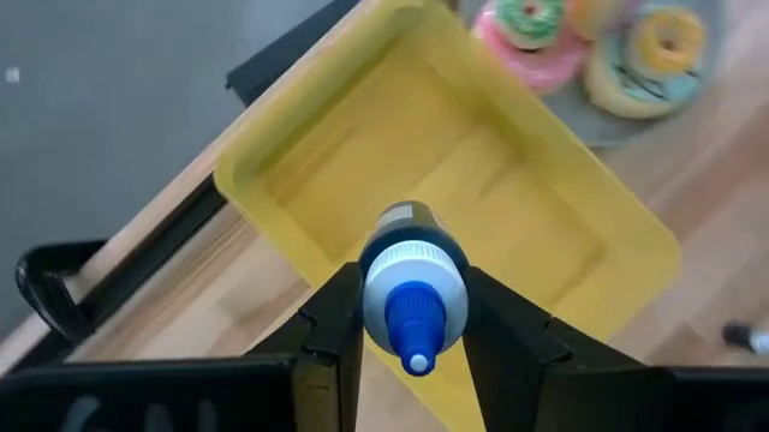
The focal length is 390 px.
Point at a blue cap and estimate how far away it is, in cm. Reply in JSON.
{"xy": [415, 312], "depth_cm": 8.2}
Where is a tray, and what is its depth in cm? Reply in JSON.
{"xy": [404, 121], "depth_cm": 31.0}
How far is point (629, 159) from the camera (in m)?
0.31
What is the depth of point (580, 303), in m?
0.30
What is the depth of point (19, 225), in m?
1.17
